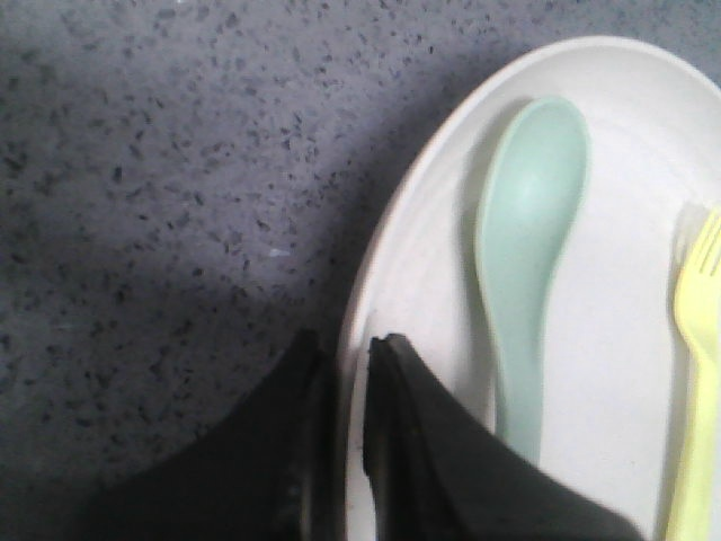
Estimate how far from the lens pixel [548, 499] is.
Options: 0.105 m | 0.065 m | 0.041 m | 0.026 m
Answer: 0.065 m
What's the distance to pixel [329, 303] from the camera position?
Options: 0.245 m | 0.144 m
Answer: 0.144 m
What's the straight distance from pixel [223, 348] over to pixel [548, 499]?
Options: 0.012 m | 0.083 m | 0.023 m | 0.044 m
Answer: 0.083 m
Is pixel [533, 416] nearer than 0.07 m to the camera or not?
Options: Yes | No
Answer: No
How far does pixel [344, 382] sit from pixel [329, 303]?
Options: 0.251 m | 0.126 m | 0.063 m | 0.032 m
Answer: 0.032 m
